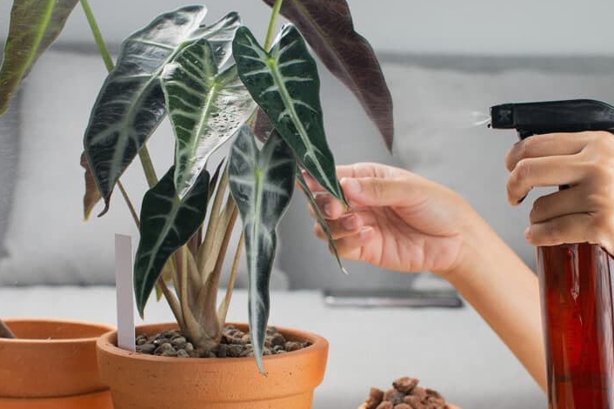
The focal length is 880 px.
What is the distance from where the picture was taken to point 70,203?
1.31 metres

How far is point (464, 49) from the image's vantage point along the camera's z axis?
1.45m

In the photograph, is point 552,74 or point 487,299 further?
point 552,74

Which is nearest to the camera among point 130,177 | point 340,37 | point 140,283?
point 140,283

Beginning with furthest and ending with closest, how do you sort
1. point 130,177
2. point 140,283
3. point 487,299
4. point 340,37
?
point 130,177 > point 487,299 > point 340,37 > point 140,283

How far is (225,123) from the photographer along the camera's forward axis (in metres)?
0.55

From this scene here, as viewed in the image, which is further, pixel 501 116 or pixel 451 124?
pixel 451 124

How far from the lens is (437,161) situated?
158 cm

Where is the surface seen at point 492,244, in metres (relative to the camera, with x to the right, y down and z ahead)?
(0.18, 0.04, 0.86)

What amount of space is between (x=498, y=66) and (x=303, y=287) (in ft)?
1.61

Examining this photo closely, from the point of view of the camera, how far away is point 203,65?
22.6 inches

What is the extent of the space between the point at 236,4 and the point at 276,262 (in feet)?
1.32

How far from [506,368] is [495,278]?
0.60m

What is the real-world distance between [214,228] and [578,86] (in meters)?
1.06

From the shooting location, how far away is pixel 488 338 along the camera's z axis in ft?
4.76

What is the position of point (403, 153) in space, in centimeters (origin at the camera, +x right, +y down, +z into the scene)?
(17, -9, 155)

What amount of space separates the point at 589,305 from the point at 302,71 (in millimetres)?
252

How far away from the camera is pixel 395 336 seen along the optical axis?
1.43 meters

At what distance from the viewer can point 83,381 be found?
2.29 feet

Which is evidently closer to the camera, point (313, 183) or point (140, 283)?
point (140, 283)

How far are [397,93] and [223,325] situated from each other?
0.88 m

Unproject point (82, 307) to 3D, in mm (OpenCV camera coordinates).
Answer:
(-312, 143, 1205)

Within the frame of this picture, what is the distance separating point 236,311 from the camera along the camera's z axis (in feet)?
5.12
